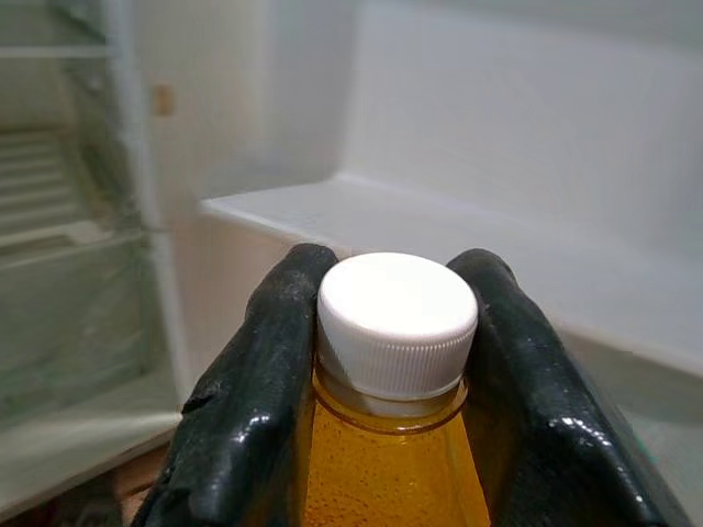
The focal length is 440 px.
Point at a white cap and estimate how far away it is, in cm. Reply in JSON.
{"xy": [399, 315], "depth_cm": 7.0}
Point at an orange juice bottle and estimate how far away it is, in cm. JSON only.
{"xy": [391, 463], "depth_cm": 7.5}
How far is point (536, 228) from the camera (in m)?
0.238
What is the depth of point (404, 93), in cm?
24.4
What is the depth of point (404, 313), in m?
0.070
